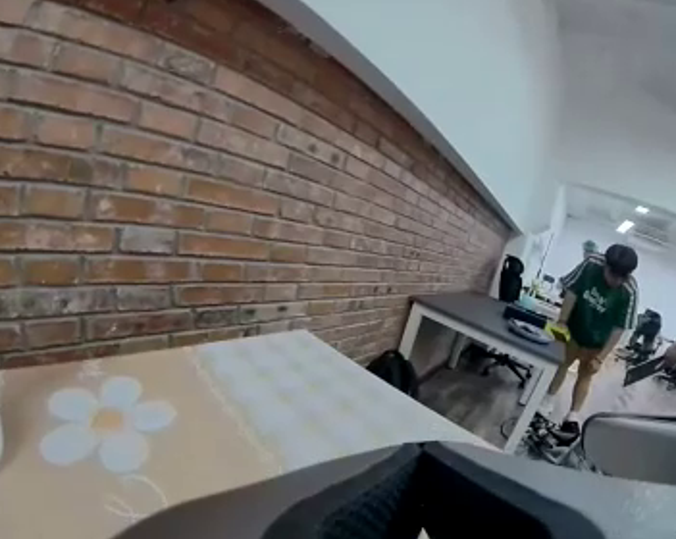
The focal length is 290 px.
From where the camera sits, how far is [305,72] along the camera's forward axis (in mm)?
692

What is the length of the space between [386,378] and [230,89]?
1.22m

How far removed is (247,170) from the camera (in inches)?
27.21

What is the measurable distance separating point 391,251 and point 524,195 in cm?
164.4

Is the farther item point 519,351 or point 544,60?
point 544,60

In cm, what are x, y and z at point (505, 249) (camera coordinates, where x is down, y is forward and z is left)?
(-24.5, 269.5, -172.0)

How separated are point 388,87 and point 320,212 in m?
0.41

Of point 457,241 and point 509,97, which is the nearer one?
point 509,97

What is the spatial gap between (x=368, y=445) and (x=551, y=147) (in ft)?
10.63

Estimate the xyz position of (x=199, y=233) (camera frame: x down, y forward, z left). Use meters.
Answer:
(-0.082, 0.656, 0.311)

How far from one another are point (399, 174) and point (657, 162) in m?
2.83

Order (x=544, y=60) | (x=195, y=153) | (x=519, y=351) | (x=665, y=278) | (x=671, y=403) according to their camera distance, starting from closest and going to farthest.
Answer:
(x=195, y=153) < (x=519, y=351) < (x=544, y=60) < (x=671, y=403) < (x=665, y=278)

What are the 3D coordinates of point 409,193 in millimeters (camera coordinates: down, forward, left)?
(-322, 1177, -286)

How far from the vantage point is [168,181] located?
0.58 m

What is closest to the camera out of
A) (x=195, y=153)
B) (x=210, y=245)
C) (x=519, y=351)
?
(x=195, y=153)

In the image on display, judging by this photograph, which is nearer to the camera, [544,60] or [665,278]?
[544,60]

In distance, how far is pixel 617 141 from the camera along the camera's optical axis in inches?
75.80

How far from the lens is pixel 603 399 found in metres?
2.09

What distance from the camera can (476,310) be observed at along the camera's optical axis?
147.9 cm

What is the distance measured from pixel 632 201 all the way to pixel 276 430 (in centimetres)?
337.6

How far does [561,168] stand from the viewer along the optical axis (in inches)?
92.25

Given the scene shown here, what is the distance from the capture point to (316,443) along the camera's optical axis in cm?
36.3

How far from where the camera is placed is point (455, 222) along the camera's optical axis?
1586 millimetres
